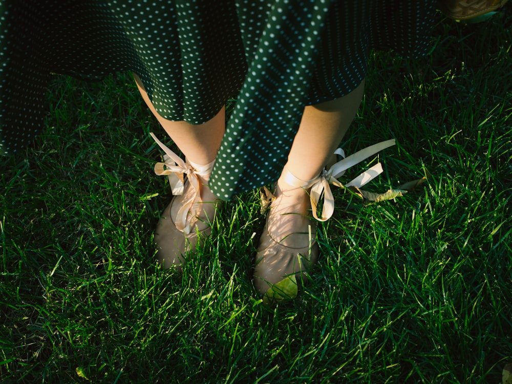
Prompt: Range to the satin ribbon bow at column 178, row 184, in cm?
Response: 95.0 centimetres.

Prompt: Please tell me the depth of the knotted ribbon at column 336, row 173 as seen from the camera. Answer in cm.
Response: 93.6 centimetres.

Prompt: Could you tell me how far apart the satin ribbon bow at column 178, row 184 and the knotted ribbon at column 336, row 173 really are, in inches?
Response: 8.6 inches.

